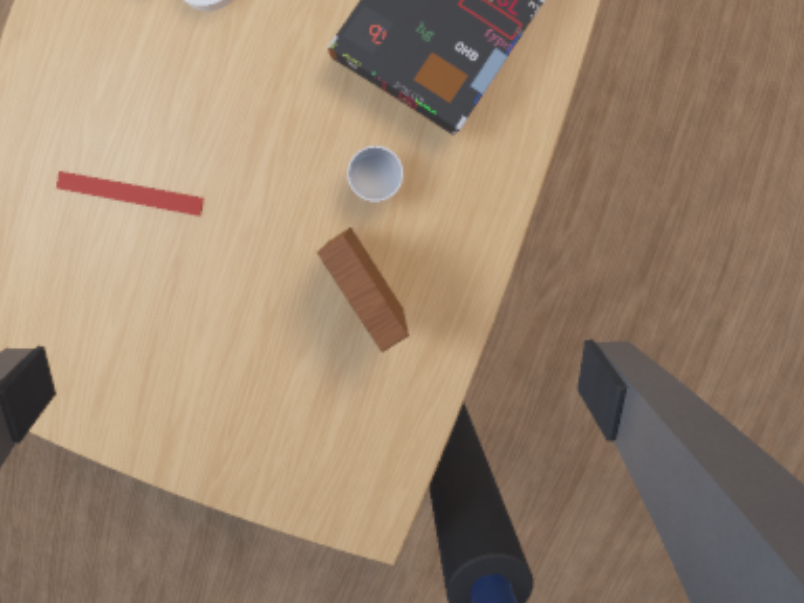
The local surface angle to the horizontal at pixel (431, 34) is 0 deg.
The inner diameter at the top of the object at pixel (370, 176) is 4.2 cm.
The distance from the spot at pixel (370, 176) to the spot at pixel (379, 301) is 14.1 cm.
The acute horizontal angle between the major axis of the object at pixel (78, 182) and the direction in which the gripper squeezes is 12 deg.
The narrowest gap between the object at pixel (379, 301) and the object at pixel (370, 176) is 2.7 cm.
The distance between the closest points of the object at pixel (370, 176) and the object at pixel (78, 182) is 13.3 cm.
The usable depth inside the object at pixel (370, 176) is 3.6 cm.
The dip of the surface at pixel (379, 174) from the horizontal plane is 0 deg.
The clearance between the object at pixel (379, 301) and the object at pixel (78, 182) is 11.7 cm.
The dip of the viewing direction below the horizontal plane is 80 deg.
